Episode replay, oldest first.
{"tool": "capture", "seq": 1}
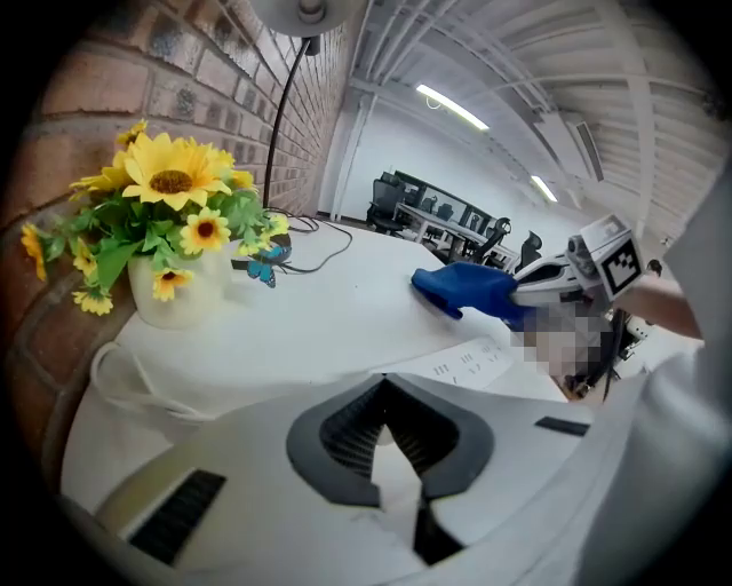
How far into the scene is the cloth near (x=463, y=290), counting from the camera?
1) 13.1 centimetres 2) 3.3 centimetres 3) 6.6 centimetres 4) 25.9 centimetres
4
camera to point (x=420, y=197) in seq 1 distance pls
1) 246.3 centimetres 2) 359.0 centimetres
2
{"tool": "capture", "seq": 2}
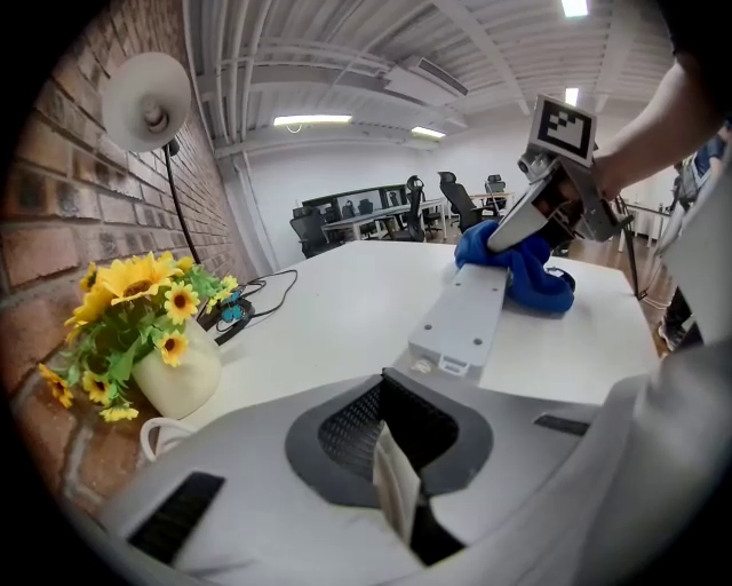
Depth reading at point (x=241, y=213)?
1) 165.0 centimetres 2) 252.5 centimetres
2
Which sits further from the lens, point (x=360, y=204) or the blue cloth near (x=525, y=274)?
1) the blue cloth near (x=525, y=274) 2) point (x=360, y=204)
2
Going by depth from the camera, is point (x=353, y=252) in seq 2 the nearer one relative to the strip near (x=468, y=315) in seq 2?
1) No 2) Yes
1
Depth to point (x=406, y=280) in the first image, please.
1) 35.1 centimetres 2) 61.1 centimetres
1
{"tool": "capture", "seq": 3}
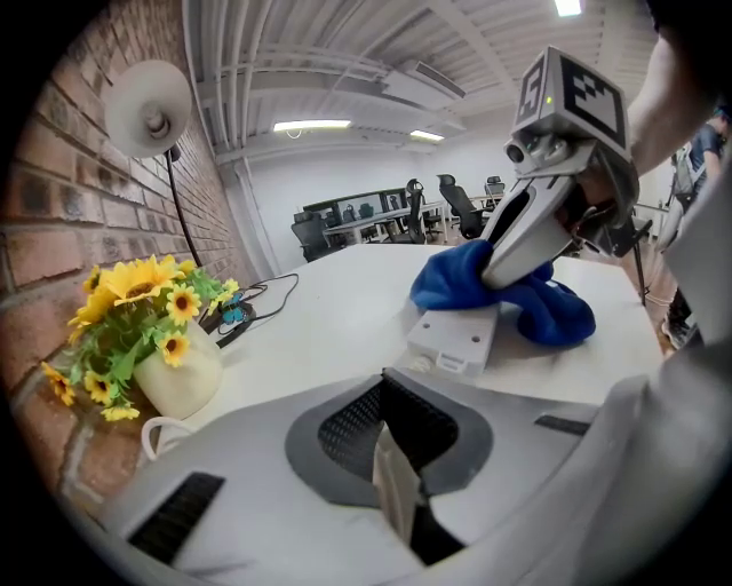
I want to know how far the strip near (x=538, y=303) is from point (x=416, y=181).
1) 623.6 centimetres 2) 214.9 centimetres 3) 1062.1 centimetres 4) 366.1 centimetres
2
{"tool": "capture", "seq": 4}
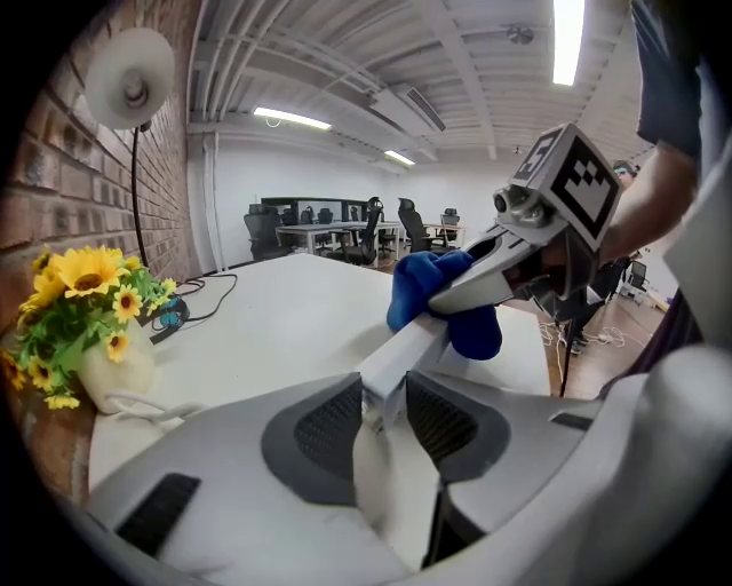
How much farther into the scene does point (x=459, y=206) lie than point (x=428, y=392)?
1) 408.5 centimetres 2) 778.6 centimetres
1
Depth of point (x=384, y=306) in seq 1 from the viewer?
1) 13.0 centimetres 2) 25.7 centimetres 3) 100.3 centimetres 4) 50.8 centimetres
2
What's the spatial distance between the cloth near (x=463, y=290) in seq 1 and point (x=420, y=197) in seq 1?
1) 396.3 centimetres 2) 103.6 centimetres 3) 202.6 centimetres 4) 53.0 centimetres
1
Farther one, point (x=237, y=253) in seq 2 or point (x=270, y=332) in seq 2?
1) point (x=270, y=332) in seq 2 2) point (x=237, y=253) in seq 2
2
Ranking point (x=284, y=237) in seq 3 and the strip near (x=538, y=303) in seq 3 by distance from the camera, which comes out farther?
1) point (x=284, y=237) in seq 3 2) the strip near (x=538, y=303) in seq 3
1
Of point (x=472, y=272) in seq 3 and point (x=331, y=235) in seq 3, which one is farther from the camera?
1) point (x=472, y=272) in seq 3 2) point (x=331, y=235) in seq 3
2
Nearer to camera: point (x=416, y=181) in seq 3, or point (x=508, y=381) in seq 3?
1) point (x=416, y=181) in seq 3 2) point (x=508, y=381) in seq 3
2
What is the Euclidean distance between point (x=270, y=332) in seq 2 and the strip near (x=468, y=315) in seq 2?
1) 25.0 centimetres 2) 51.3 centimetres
1
